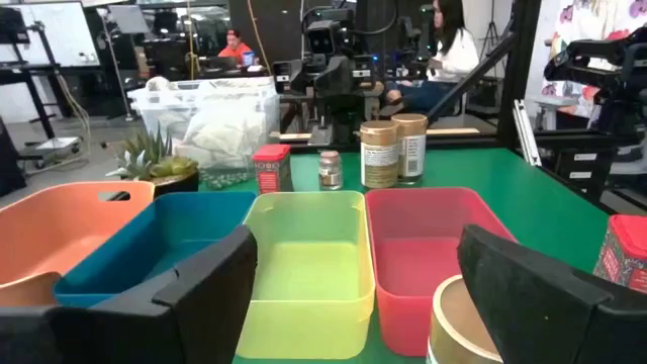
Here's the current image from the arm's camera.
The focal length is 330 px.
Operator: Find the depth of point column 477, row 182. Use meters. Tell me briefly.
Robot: The estimated depth of point column 477, row 182 from the camera is 0.598 meters.
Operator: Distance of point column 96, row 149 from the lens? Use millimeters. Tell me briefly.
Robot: Point column 96, row 149 appears at a camera distance of 2989 millimeters.
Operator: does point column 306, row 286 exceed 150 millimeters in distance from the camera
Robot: yes
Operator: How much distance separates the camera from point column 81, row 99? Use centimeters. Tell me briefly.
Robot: Along the camera's viewing axis, point column 81, row 99 is 345.9 centimeters out.
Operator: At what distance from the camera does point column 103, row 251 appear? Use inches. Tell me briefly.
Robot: From the viewpoint of this photo, point column 103, row 251 is 12.7 inches away.
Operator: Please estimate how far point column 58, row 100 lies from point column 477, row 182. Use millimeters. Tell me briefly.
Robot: Point column 58, row 100 and point column 477, row 182 sit about 4258 millimeters from each other.
